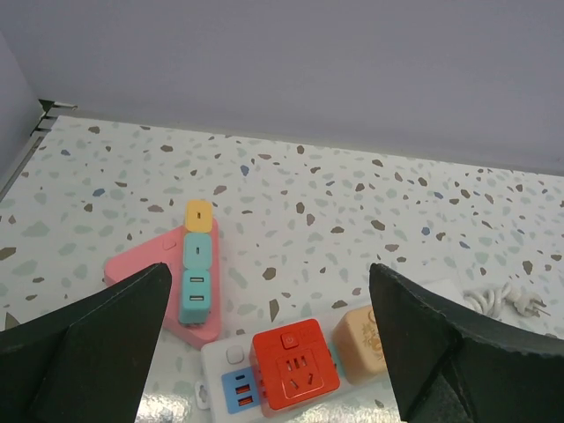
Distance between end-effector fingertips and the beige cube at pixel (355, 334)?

Approximately 18.1 centimetres.

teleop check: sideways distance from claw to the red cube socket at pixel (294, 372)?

About 1.4 centimetres to the right.

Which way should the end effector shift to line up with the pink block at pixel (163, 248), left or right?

The answer is left.

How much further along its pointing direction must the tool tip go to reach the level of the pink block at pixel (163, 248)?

14.0 centimetres from the fingertips.

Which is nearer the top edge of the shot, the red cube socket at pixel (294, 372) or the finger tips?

The finger tips are closer to the top edge than the red cube socket at pixel (294, 372).

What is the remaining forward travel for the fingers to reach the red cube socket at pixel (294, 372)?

0.6 centimetres or so.

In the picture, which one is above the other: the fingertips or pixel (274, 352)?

The fingertips appear above pixel (274, 352) in the picture.

